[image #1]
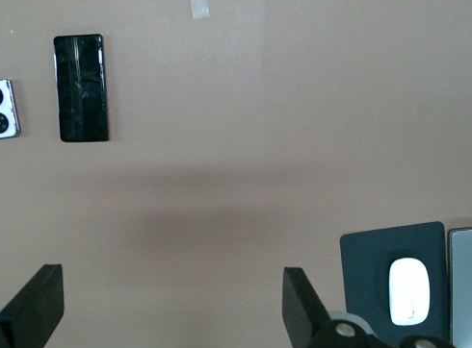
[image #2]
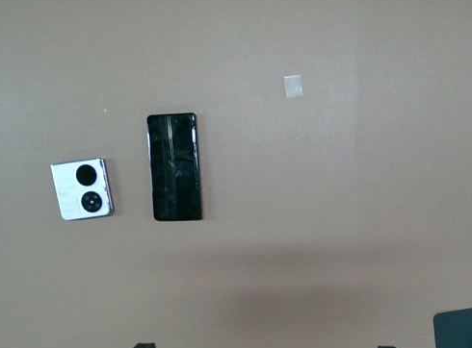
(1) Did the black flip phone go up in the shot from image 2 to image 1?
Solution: yes
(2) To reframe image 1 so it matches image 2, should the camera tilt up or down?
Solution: up
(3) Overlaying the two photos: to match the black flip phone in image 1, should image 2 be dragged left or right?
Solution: left
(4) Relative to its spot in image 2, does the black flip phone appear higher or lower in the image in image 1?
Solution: higher
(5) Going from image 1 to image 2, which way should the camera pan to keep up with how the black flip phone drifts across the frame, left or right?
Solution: right
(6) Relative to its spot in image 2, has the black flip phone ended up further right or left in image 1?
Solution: left
